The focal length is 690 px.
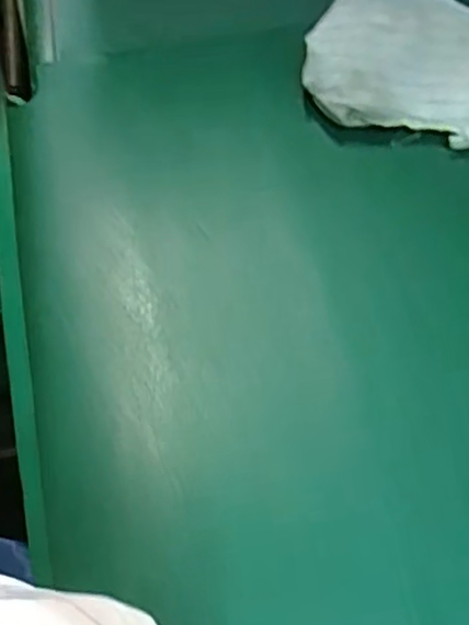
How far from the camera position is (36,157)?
41.0cm

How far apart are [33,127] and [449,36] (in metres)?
0.236

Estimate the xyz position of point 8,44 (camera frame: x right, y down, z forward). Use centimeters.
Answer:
(-25.6, -29.9, 83.3)

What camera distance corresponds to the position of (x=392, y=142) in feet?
1.288

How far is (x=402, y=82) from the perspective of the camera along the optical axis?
38.8 centimetres

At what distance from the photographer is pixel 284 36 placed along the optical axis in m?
0.439

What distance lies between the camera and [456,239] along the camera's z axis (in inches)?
18.54

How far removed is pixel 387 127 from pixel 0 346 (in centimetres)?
40.8

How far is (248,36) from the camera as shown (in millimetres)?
447

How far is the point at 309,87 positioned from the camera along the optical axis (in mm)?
397

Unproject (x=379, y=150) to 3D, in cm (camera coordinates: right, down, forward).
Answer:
(8.0, -8.8, 39.8)

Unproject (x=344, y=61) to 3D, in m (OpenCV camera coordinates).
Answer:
(0.058, -0.130, 0.387)

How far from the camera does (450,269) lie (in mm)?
479

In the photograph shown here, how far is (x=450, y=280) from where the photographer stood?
481 millimetres

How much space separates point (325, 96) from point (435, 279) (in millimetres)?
156
